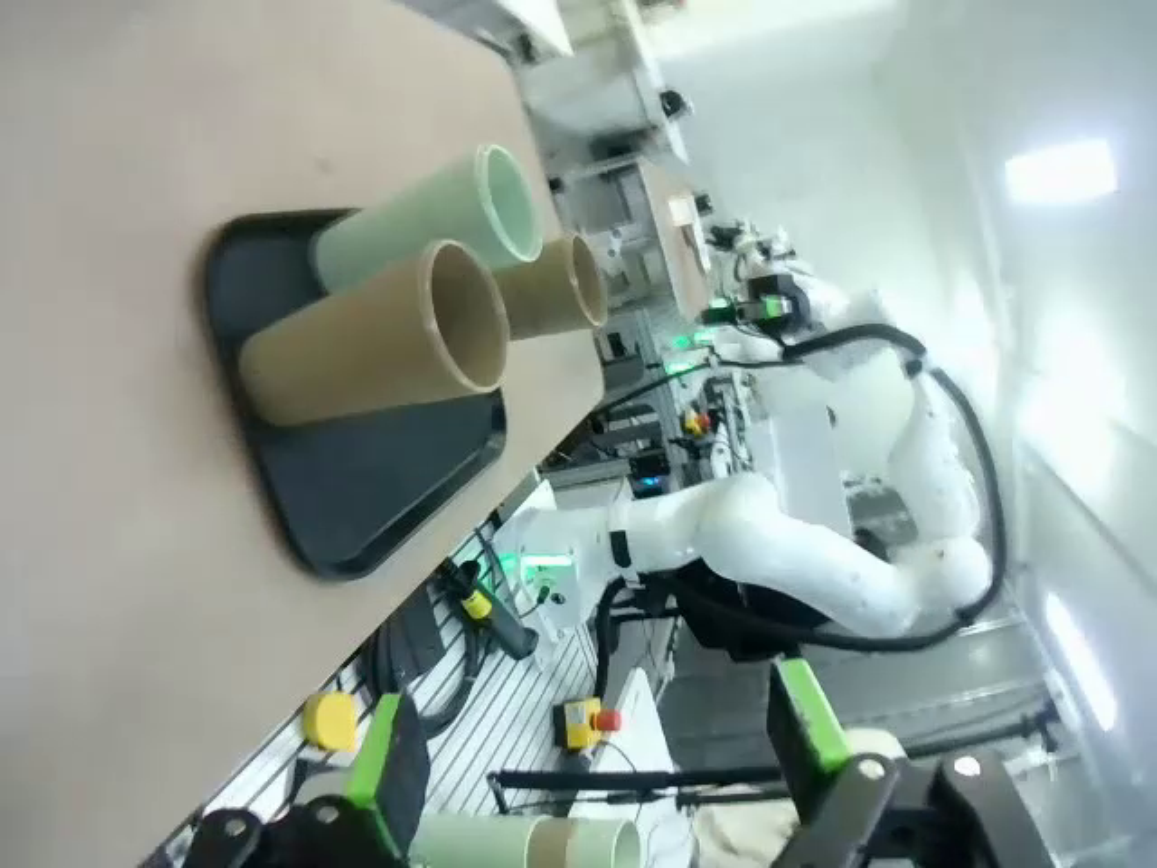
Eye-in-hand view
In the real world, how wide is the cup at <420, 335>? I'd estimate 7.0 cm.
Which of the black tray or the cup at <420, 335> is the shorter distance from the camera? I'd say the cup.
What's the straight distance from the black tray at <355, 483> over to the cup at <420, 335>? About 19.5 cm.
